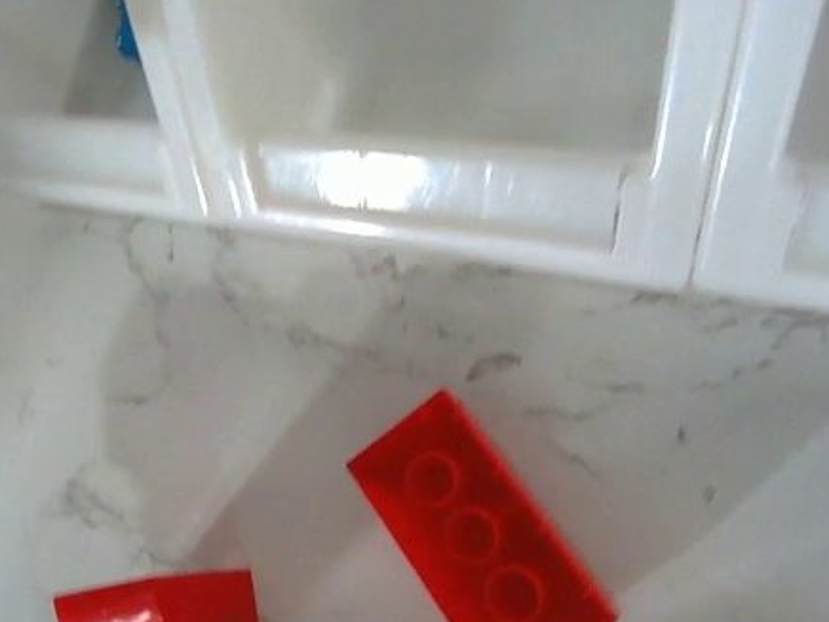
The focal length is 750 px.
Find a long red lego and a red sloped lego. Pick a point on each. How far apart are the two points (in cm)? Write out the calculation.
Long red lego: pixel (481, 544), depth ≈ 17.3 cm
Red sloped lego: pixel (160, 617), depth ≈ 17.8 cm
Gap across the image ≈ 7.8 cm
Depth gap = 17.8 - 17.3 = 0.5 cm
Straight-line distance = √(gap across the image² + depth gap²) = √(7.8² + 0.5²) = 7.8 cm
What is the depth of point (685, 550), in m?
0.172
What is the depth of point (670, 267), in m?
0.155
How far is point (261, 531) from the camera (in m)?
0.220
